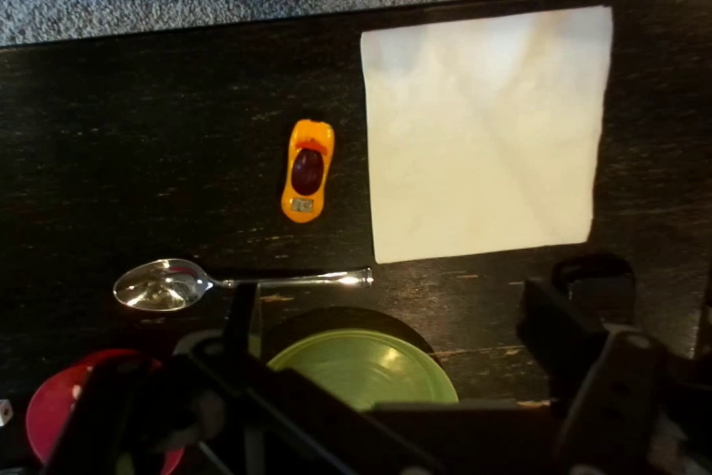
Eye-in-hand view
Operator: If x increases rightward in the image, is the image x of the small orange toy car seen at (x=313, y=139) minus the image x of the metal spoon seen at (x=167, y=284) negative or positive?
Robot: positive
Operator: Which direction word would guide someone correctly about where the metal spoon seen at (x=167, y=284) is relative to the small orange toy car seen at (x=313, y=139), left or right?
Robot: left
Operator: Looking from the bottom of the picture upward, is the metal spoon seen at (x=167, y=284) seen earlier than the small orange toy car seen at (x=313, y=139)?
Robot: yes
